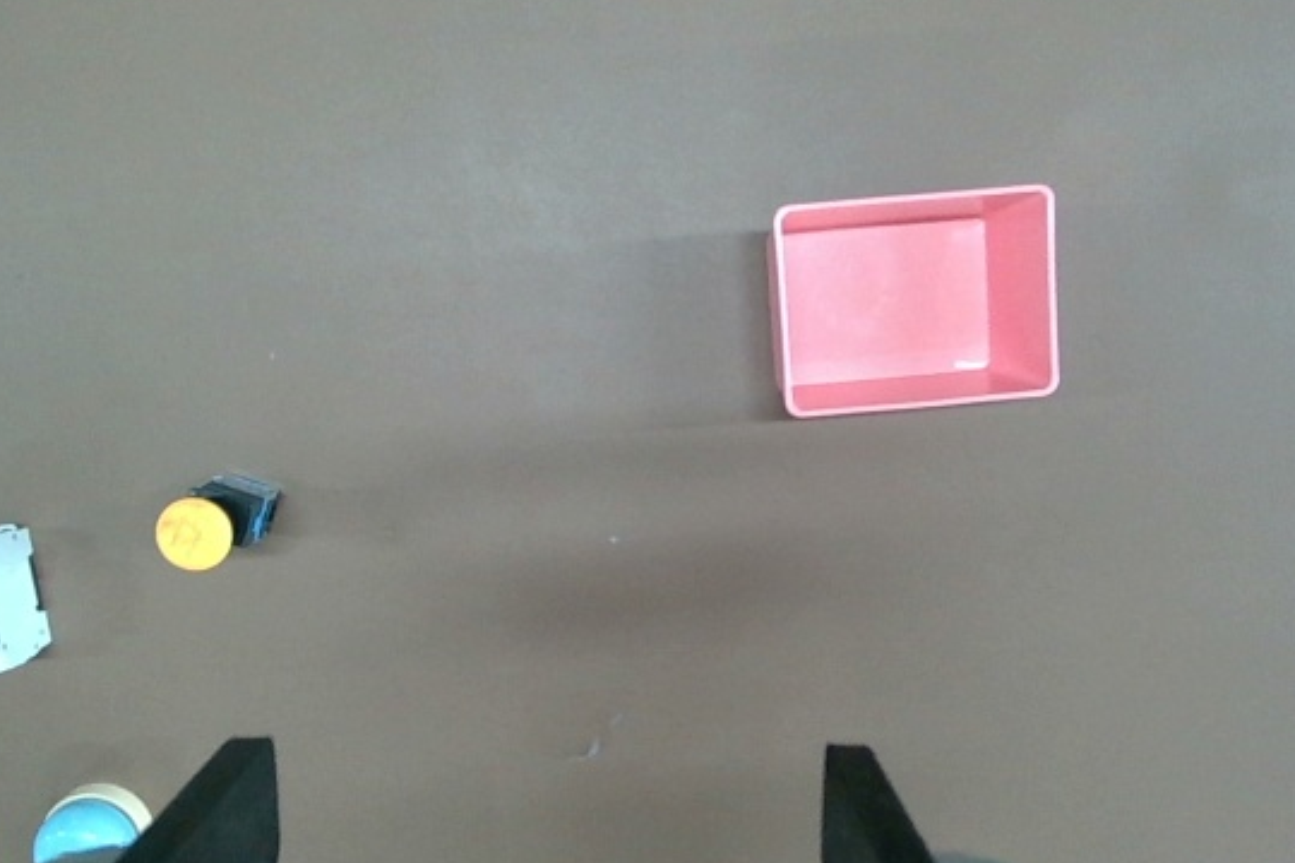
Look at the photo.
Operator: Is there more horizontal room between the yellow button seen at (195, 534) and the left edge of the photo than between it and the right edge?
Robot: no
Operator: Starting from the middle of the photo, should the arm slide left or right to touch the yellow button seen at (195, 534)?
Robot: left
